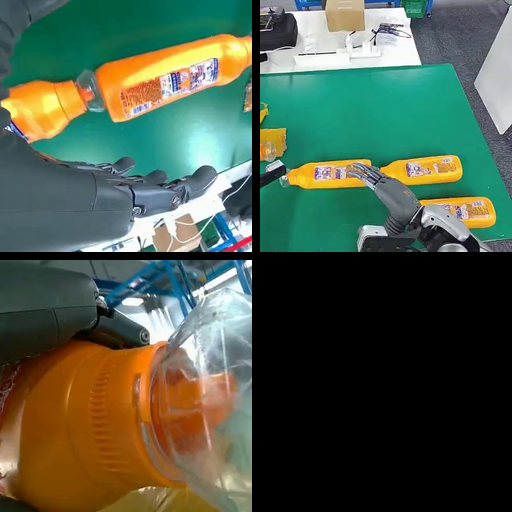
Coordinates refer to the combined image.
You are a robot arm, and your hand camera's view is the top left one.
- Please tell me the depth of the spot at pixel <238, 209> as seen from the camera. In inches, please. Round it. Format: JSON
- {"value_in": 37}
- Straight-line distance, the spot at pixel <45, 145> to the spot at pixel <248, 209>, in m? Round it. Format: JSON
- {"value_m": 0.89}
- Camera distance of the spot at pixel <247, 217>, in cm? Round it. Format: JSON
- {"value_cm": 92}
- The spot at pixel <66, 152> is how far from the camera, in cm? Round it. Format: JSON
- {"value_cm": 47}
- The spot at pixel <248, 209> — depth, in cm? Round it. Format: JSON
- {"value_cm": 92}
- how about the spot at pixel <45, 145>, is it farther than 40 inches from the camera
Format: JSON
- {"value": false}
